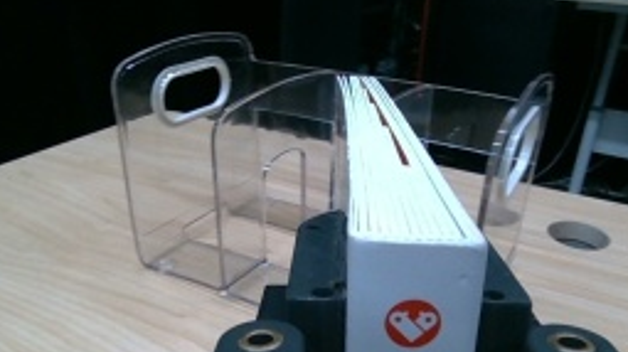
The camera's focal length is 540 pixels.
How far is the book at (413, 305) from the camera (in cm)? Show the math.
Real span: about 1.8 cm
Opposite edges: (349, 306), (482, 305)
Apparent span = sqrt((482 - 349)^2 + (306 - 305)^2) = 133 px
Distance = focal length * real span / apparent span = 540 * 1.8 / 133 = 7.3 cm
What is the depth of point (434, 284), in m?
0.071
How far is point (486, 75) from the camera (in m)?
1.808
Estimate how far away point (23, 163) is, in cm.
55.8
